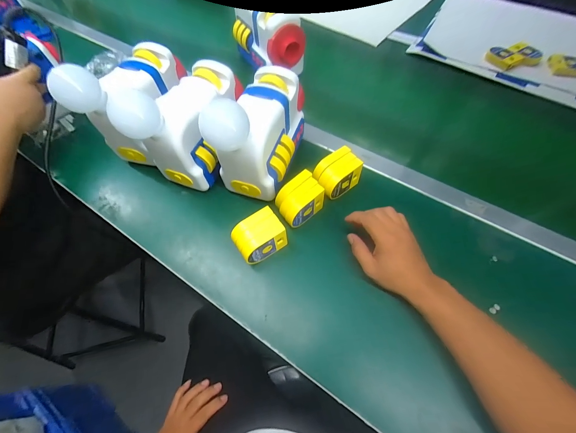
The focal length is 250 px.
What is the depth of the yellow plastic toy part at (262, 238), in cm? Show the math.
Opposite edges: (238, 250), (281, 222)
Real size ≈ 8.0 cm
Apparent size = √((281 - 238)² + (250 - 222)²) = 51 px
Depth = focal length · real size / apparent size = 250 · 8.0 / 51 = 39.2 cm
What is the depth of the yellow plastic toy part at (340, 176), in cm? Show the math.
Opposite edges: (320, 185), (359, 158)
Real size ≈ 8.3 cm
Apparent size = √((359 - 320)² + (185 - 158)²) = 47 px
Depth = focal length · real size / apparent size = 250 · 8.3 / 47 = 44.1 cm
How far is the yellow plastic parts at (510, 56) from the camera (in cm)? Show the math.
Opposite edges: (486, 61), (540, 51)
Real size ≈ 14.1 cm
Apparent size = √((540 - 486)² + (61 - 51)²) = 55 px
Depth = focal length · real size / apparent size = 250 · 14.1 / 55 = 64.1 cm
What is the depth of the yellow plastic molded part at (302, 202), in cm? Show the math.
Opposite edges: (282, 216), (320, 185)
Real size ≈ 8.4 cm
Apparent size = √((320 - 282)² + (216 - 185)²) = 49 px
Depth = focal length · real size / apparent size = 250 · 8.4 / 49 = 42.9 cm
